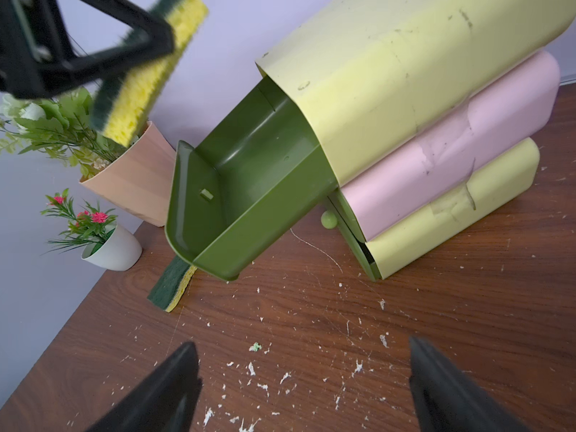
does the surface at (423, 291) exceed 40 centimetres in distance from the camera no
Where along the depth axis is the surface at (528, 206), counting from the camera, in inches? Its depth is about 11.1 inches.
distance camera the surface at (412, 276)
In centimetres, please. Depth: 29.5 centimetres.
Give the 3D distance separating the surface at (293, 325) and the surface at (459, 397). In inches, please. Looks like 10.9 inches.
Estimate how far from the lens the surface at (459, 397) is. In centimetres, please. That's 6.6 centimetres.
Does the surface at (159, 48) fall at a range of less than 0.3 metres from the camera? yes
